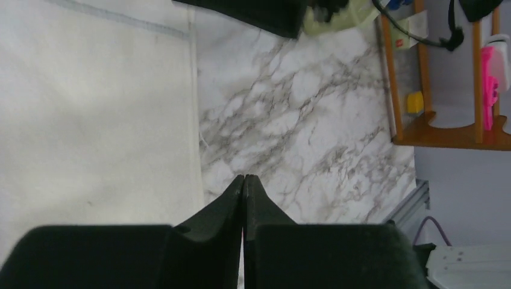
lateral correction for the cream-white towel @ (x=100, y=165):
Left
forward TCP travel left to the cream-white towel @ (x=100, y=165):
53 millimetres
